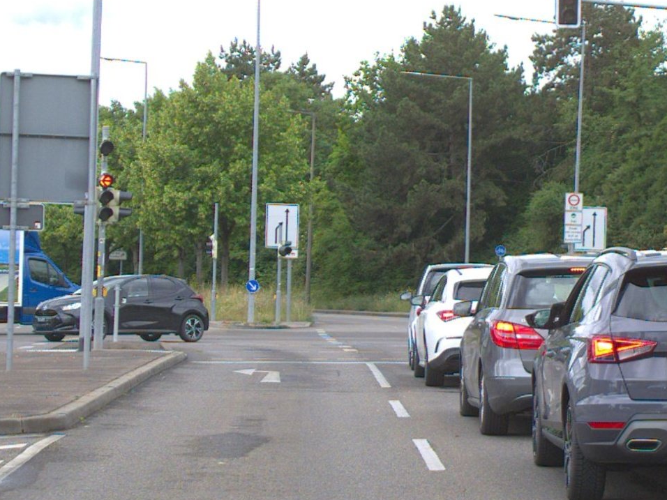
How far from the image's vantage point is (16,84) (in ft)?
96.9

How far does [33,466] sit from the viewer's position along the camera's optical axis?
1695 cm

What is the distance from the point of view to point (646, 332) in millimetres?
13831

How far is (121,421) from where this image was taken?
2204 centimetres

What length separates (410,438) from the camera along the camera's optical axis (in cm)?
2006

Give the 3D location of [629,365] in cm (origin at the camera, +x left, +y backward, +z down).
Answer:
(-171, -1379, 66)

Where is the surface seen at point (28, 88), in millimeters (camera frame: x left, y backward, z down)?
(3794, -29824, -2001)

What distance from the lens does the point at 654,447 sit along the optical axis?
44.5 ft

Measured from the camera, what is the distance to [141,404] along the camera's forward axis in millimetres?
24619

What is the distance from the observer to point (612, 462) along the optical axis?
13.7 m

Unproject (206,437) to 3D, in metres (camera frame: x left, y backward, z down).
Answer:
(1.07, -20.12, 1.57)

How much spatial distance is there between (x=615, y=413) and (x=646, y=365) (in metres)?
0.34

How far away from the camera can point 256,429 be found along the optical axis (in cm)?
2118

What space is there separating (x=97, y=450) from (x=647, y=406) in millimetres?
5872

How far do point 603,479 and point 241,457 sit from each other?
177 inches
